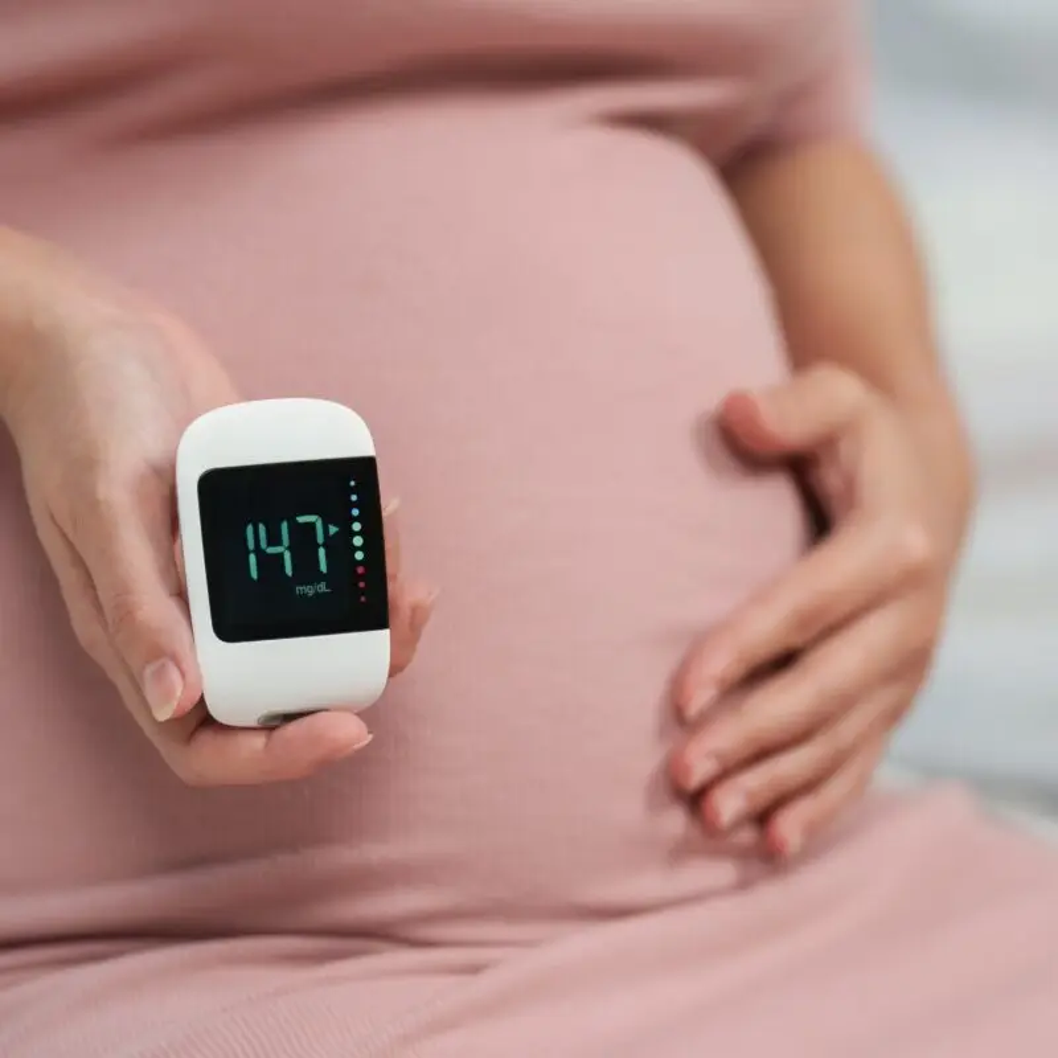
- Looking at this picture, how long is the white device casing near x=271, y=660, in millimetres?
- It's about 84 millimetres long.
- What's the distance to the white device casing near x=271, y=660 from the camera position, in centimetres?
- I'd say 57 centimetres.
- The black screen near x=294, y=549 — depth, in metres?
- It's about 0.58 metres away.
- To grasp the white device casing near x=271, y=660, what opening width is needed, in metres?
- roughly 0.06 metres
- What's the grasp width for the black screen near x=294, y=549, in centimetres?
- 5 centimetres wide.
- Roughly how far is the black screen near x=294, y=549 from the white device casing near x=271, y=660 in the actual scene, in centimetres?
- It comes to 3 centimetres.
